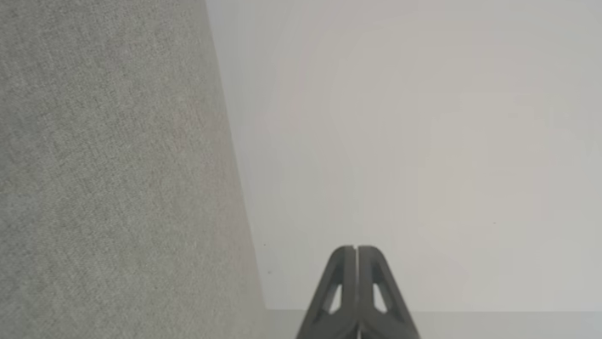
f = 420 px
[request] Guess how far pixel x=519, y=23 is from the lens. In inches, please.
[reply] 20.5 in
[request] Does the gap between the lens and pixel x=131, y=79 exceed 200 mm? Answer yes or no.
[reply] Yes
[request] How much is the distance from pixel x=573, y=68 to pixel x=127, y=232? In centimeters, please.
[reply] 57.6 cm
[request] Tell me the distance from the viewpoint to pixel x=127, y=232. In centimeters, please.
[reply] 24.5 cm
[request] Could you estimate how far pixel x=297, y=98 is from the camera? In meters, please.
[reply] 0.627 m
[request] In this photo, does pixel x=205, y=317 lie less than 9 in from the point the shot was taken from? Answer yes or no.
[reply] No
